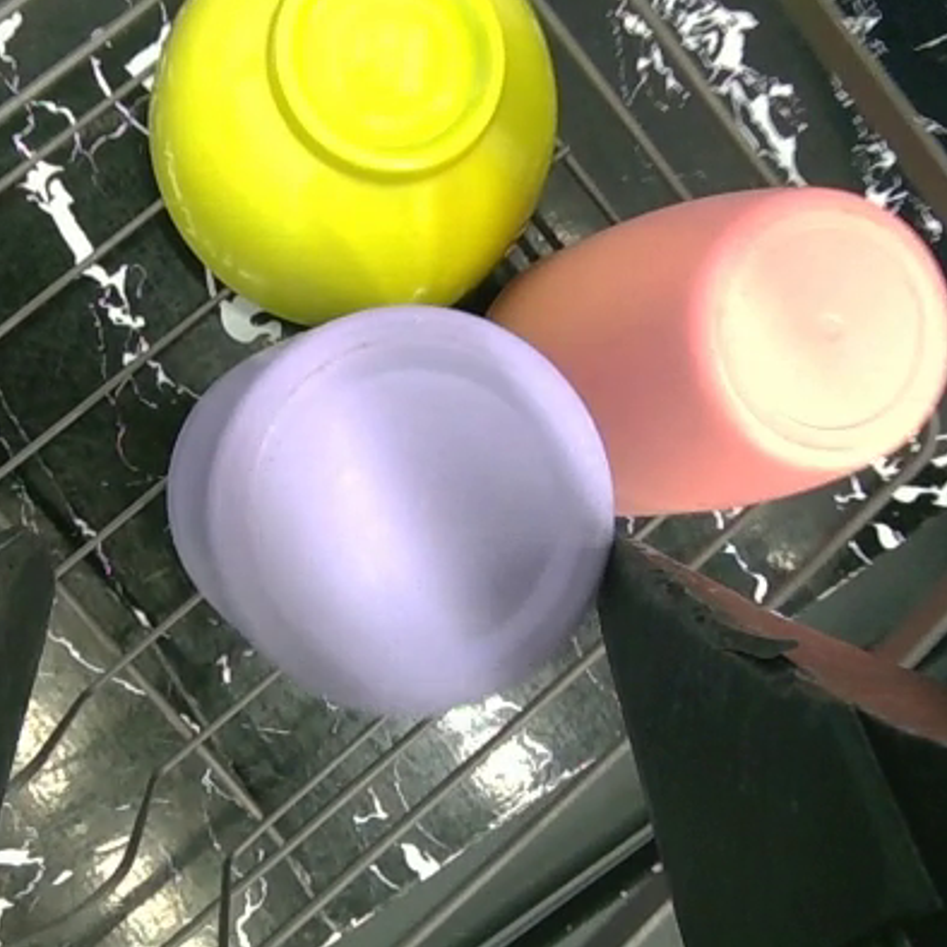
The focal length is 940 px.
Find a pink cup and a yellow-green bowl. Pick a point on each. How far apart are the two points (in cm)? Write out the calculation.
Pink cup: at (755, 342), depth ≈ 16.6 cm
Yellow-green bowl: at (354, 106), depth ≈ 20.7 cm
Offset across the image ≈ 9.0 cm
Depth offset = 20.7 − 16.6 = 4.1 cm
Straight-line distance = √(offset across the image² + depth offset²) = √(9.0² + 4.1²) = 9.9 cm
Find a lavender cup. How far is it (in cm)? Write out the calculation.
Location: (392, 498)
Edge pixels: (315, 331), (478, 698)
Span in pixels = √((478 − 315)² + (698 − 331)²) = 402 px
Real span ≈ 5.7 cm
Depth = focal length × real span / span in pixels = 940 × 5.7 / 402 = 13.3 cm
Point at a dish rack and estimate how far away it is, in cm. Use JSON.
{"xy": [183, 907], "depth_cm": 28.1}
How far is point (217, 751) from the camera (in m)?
0.28
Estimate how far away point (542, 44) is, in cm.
23.2
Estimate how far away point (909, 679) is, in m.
0.09
